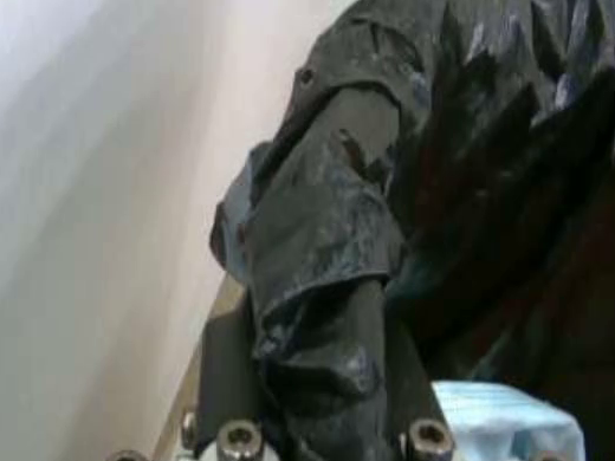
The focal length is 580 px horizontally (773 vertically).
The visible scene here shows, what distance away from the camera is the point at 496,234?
0.611ft

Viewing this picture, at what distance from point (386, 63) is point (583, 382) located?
13.7cm

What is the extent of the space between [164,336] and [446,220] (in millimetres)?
289

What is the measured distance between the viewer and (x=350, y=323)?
10.1 cm

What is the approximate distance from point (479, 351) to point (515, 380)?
0.018 meters

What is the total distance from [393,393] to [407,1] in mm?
74

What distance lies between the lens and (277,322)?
101 mm

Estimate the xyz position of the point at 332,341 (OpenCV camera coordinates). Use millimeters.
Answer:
(4, 14, 100)

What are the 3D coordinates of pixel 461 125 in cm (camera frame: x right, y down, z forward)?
(3.9, -2.0, 15.7)

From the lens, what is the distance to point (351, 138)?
0.119 meters

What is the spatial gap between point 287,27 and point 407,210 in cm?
41.5

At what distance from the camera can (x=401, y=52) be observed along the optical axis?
13.6 centimetres

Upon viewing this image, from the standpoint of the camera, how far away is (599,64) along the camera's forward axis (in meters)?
0.164

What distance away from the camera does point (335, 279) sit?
10.2 centimetres

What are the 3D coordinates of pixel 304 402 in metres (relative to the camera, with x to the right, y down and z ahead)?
(-0.001, 0.022, 0.098)

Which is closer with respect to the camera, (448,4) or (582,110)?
(448,4)

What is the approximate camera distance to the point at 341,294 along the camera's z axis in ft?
0.341

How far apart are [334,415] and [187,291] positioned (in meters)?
0.349

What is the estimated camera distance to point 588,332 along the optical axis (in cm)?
21.2
